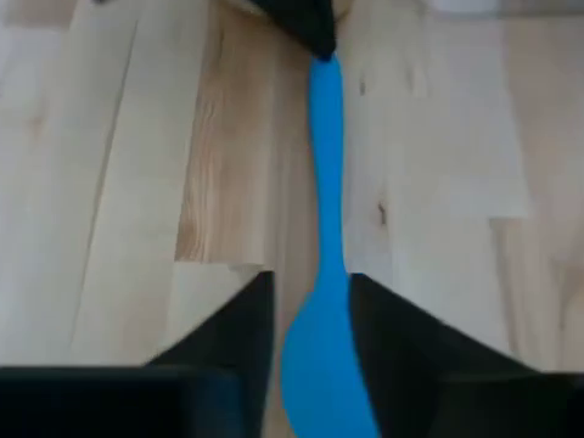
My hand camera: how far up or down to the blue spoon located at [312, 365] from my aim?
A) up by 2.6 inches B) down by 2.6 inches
B
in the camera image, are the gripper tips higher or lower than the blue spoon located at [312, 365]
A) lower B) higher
B
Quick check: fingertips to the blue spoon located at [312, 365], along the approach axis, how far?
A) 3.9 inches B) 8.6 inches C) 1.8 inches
C
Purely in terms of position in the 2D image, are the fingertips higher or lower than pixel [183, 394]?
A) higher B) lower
A
